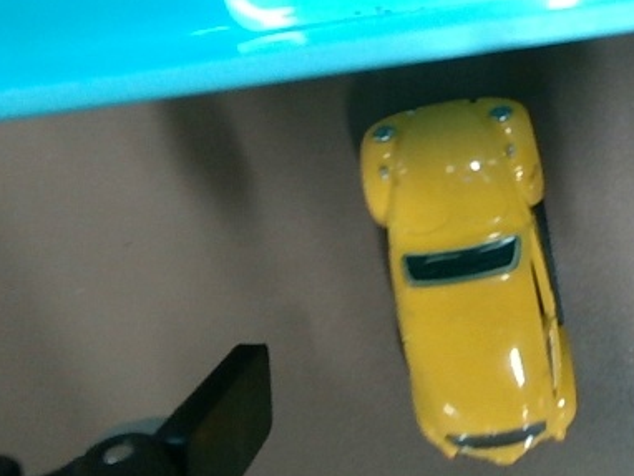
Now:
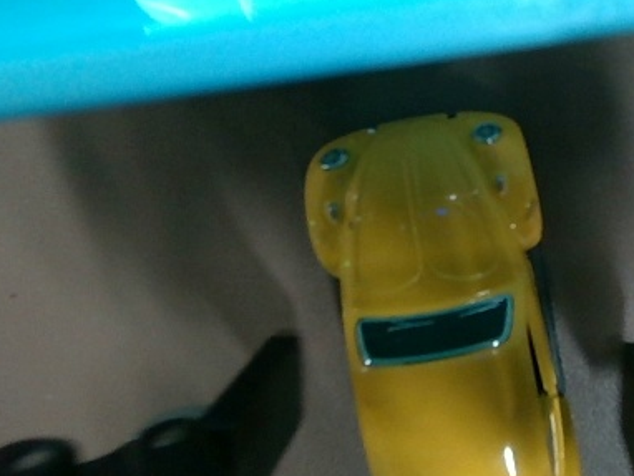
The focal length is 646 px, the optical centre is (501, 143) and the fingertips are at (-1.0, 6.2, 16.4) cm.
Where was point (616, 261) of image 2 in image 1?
[603, 217]
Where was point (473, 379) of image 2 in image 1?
[489, 298]
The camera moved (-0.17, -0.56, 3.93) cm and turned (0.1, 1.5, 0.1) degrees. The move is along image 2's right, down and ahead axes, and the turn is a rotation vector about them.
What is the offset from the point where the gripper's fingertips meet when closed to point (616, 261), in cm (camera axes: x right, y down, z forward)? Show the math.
Match in image 1: (603, 217)
Lens distortion: small
Without the rotation = (603, 217) rotated by (-0.1, -1.5, -0.1) degrees = (586, 218)
Shift in y = 218 − 261 = -43 px
Pixels from centre = 218 − 143 = 75 px
Depth = (focal length × move down − pixels from centre × move ahead) ÷ shift = (646 × (-0.56) − 75 × 3.93) ÷ (-43) = (-361.76 − 294.75) ÷ (-43) = -656.51 ÷ (-43) = 15.3 cm
Right of the camera = (x − centre x) × depth ÷ focal length = (616 − 501) × 15.3 ÷ 646 = 2.7 cm
Down from the camera = (y − centre y) × depth ÷ focal length = (261 − 143) × 15.3 ÷ 646 = 2.8 cm
Offset = (right, down, depth) − fingertips = (2.7, 2.8, 15.3) − (-1.0, 6.2, 16.4) = (3.7, -3.4, -1.1) cm
Between the fingers? no
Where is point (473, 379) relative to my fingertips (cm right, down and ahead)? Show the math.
Match in image 1: (489, 298)
Lens distortion: small
Without the rotation = (489, 298) rotated by (-0.1, -1.5, -0.1) degrees = (472, 299)
Shift in y = 299 − 379 = -80 px
Pixels from centre = 299 − 143 = 156 px
Depth = (focal length × move down − pixels from centre × move ahead) ÷ shift = (646 × (-0.56) − 156 × 3.93) ÷ (-80) = (-361.76 − 613.08) ÷ (-80) = -974.84 ÷ (-80) = 12.2 cm
Right of the camera = (x − centre x) × depth ÷ focal length = (473 − 501) × 12.2 ÷ 646 = -0.5 cm
Down from the camera = (y − centre y) × depth ÷ focal length = (379 − 143) × 12.2 ÷ 646 = 4.5 cm
Offset = (right, down, depth) − fingertips = (-0.5, 4.5, 12.2) − (-1.0, 6.2, 16.4) = (0.5, -1.7, -4.2) cm
Between the fingers? no
